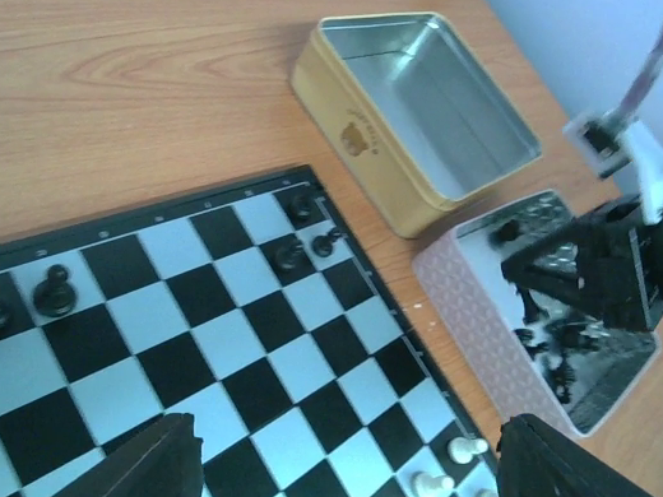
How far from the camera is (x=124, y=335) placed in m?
0.250

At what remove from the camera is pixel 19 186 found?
0.913 ft

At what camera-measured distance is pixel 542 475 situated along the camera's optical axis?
0.262 ft

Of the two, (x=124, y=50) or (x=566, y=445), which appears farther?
(x=124, y=50)

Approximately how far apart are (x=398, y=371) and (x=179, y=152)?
0.676 feet

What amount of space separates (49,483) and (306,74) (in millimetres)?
328

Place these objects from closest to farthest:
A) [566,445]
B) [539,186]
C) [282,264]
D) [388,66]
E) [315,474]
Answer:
[566,445] < [315,474] < [282,264] < [388,66] < [539,186]

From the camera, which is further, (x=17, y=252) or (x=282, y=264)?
(x=282, y=264)

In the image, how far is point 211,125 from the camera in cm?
36.5

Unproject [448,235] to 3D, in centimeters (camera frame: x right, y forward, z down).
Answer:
(8.6, 36.4, -1.0)

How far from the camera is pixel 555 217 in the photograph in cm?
46.9

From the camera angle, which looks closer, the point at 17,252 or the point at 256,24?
the point at 17,252

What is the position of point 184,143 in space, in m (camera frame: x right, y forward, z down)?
(-0.101, 0.346, -0.072)

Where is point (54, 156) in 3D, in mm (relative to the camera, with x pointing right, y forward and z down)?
(-163, 297, -54)

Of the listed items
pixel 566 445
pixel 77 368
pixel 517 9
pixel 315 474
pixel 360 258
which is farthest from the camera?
pixel 517 9

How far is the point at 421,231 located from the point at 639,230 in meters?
0.163

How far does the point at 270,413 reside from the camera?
0.872 feet

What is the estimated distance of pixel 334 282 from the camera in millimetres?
329

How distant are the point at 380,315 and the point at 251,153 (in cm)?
15.1

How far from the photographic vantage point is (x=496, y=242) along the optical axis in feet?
1.503

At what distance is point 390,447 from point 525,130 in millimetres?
336

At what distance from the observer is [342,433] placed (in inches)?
10.99

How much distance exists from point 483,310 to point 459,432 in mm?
86
